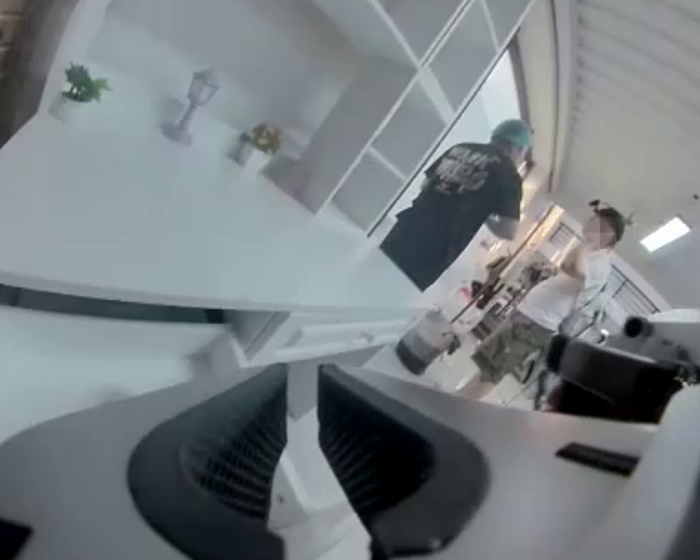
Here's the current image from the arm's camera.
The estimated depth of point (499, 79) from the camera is 73.0 inches.
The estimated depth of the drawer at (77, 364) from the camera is 10.3 inches.
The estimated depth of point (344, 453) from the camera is 4.0 inches.
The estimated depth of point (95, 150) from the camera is 10.9 inches.
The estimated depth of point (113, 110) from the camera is 15.6 inches.
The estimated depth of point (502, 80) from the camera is 74.9 inches.
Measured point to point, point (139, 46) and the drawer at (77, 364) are 28.1 inches apart.
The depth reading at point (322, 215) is 33.6 inches.
